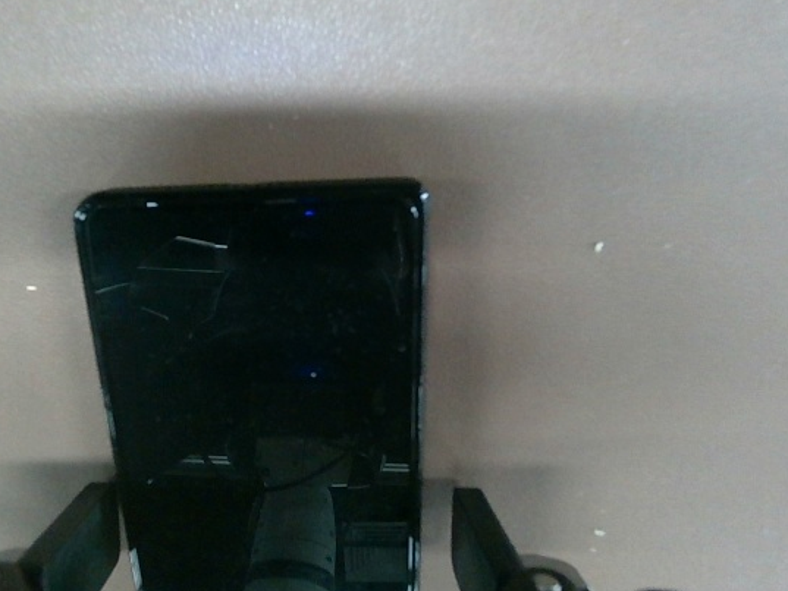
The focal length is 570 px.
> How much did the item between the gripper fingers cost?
I can't tell what it cost from a photo.
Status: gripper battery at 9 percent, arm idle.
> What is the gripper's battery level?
9 percent.
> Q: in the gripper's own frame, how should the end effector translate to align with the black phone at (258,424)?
0.005 m to the left / 0.036 m up.
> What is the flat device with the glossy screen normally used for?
It is normally used for making calls, sending messages and running apps.
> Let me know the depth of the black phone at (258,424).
0.124 m.
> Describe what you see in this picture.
A black phone with a dark, shiny screen lies on a plain greyish-brown surface, with a few small white specks scattered around. Dark gripper fingers reach in from the bottom on either side of it. The screen shows faint reflections of things above it.
